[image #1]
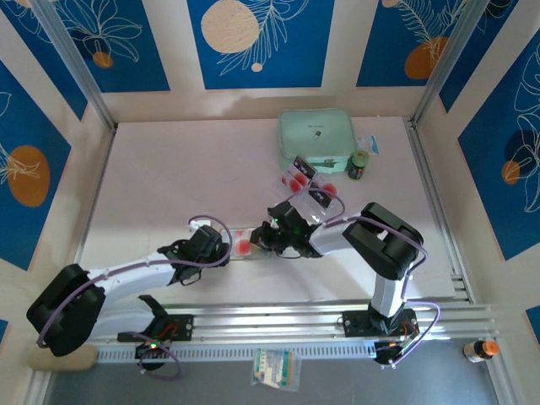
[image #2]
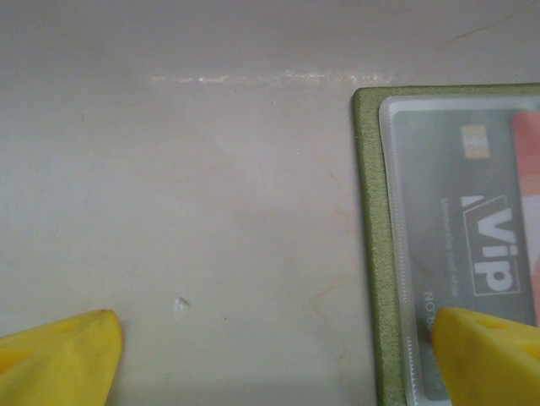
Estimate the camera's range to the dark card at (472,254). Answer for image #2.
10.5 centimetres
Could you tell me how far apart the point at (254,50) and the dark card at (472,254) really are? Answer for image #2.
9.7 centimetres
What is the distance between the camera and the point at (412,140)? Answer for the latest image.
11.0 centimetres
